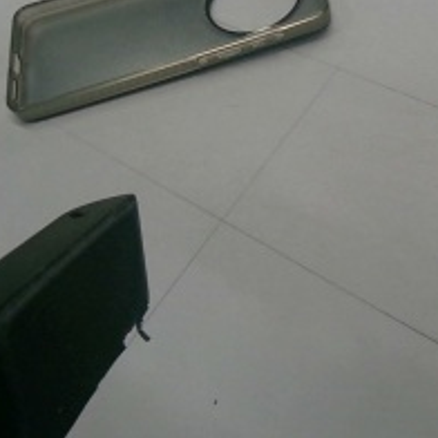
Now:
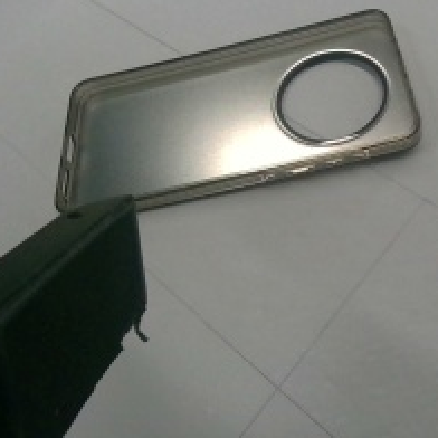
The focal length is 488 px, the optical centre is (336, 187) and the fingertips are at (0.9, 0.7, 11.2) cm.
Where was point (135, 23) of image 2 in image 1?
out of view
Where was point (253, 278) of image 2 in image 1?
[194, 142]
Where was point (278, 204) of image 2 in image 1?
[211, 86]
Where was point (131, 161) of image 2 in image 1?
[76, 69]
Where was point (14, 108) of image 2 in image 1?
out of view
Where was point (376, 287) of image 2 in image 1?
[301, 135]
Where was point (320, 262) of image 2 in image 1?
[251, 123]
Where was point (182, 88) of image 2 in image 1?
[117, 7]
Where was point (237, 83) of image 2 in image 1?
out of view
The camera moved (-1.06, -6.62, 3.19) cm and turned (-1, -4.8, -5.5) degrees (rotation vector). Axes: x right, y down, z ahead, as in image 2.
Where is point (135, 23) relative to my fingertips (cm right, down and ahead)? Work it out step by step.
Same point in image 1: out of view, so can't triangulate
Estimated depth ≈ 27.8 cm
Right of the camera ≈ -11.6 cm
Down from the camera ≈ -9.4 cm
From the fingertips = (right, down, depth) - fingertips = (-11.6, -9.4, 27.8) - (0.9, 0.7, 11.2) = (-12.5, -10.1, 16.6) cm
Between the fingers? no
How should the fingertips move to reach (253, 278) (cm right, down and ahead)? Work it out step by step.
Same point in image 1: (194, 142)
Lens distortion: small
Corrected for the turn = (194, 142) rotated by (1, 4.8, 5.5) degrees = (242, 123)
Disparity in y = 123 - 278 = -155 px
Pixels from centre = 123 - 187 = -64 px
Depth = (focal length * move down - pixels from centre * move ahead) / disparity = (488 * (-6.62) - (-64) * 3.19) / (-155) = (-3230.56 - (-204.16)) / (-155) = -3026.4 / (-155) = 19.5 cm
Right of the camera = (x - centre x) * depth / focal length = (253 - 336) * 19.5 / 488 = -3.3 cm
Down from the camera = (y - centre y) * depth / focal length = (278 - 187) * 19.5 / 488 = 3.6 cm
From the fingertips = (right, down, depth) - fingertips = (-3.3, 3.6, 19.5) - (0.9, 0.7, 11.2) = (-4.2, 2.9, 8.3) cm
Between the fingers? no
